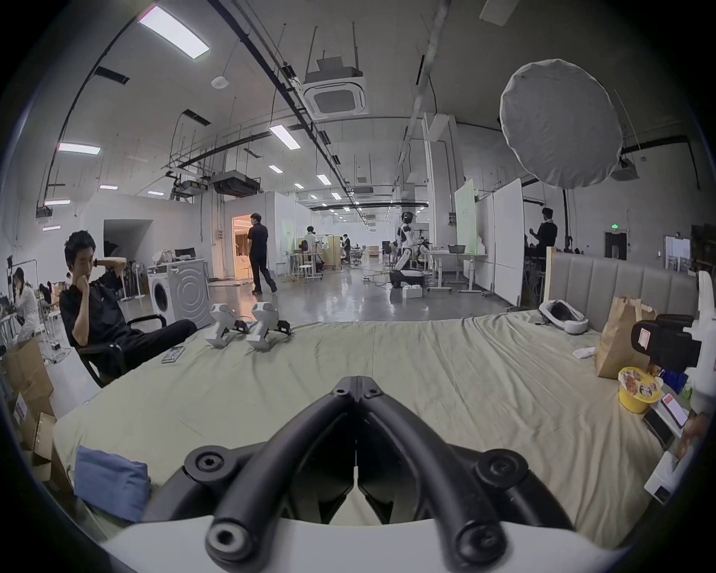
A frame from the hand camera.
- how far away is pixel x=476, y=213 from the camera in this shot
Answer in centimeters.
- I'd say 342.4 cm.
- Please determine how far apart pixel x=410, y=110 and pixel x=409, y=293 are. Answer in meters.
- Roughly 4.978 m.
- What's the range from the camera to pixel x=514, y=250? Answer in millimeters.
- 2413 mm or so.
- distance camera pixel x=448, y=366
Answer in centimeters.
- Pixel x=448, y=366 sits about 59.3 cm away.
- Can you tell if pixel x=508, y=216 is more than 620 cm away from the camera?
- no
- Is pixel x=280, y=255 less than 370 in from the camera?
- yes
